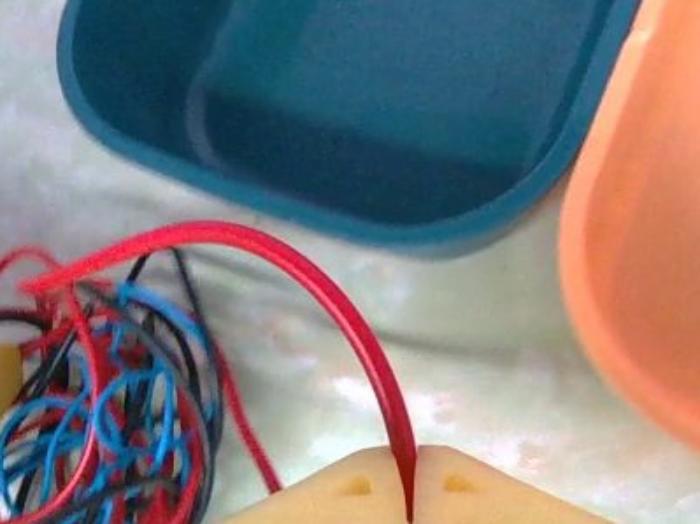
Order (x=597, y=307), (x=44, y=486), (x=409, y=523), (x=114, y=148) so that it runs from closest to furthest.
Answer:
(x=409, y=523) < (x=597, y=307) < (x=114, y=148) < (x=44, y=486)

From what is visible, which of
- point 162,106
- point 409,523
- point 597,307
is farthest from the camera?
point 162,106

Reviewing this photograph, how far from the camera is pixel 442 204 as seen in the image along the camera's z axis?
23.2 centimetres

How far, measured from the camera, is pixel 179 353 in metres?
0.24

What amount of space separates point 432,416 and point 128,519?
0.10m

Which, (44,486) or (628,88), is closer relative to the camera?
(628,88)

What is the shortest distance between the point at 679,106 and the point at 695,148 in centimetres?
1.6

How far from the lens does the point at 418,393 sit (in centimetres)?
22.4

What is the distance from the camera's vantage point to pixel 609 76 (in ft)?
0.54

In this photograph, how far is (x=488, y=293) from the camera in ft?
0.74

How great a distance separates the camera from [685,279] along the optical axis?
0.679 feet

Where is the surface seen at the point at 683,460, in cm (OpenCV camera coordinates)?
(9.9, 5.9, 20.0)

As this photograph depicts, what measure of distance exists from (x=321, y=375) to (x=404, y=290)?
40 millimetres

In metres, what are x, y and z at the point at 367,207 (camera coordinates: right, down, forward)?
(0.006, -0.019, 0.239)

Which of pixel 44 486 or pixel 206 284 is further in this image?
pixel 206 284

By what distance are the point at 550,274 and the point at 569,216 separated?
0.06m

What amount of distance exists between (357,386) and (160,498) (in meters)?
0.07

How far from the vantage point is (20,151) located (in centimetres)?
28.8

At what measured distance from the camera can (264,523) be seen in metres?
0.07

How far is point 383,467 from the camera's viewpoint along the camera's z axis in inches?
3.39

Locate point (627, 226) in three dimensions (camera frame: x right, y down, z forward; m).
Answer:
(0.089, -0.011, 0.214)

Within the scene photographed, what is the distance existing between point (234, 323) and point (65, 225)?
83mm
